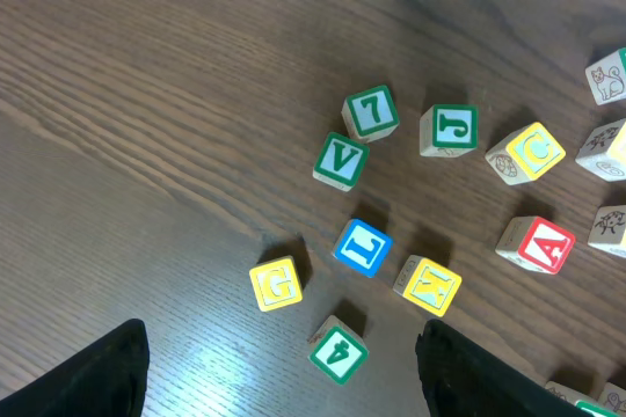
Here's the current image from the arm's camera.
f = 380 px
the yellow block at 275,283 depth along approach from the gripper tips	136 mm.
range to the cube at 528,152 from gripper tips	239 mm.
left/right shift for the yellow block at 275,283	2 mm left.
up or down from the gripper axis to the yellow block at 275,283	Down.
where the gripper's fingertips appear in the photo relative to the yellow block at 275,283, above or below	Below.
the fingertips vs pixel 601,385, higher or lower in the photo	Higher.
